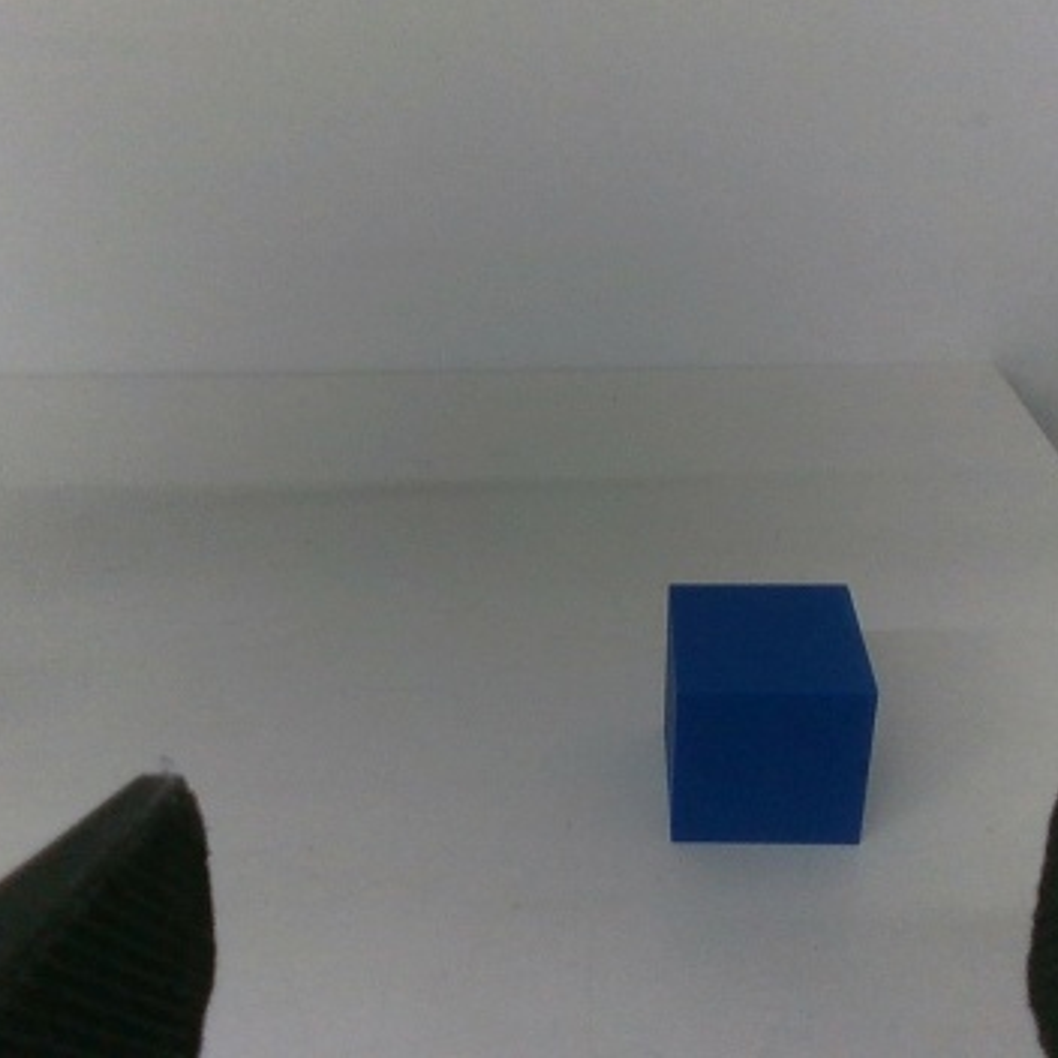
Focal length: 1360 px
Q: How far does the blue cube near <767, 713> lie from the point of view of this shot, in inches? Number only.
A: 13.1
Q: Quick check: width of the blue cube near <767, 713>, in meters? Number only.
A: 0.050
